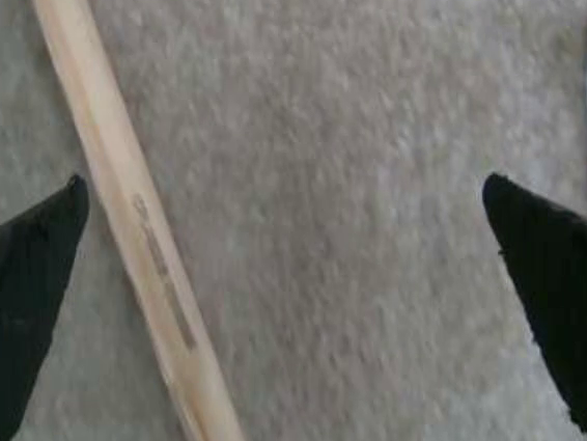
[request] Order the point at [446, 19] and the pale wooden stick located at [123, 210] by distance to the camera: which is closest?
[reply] The pale wooden stick located at [123, 210]
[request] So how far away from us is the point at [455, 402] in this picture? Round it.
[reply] Approximately 17 centimeters
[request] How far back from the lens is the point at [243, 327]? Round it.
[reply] Approximately 15 centimeters
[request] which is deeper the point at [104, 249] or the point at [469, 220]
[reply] The point at [469, 220]
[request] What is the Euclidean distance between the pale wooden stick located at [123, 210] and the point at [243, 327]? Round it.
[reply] Approximately 4 centimeters
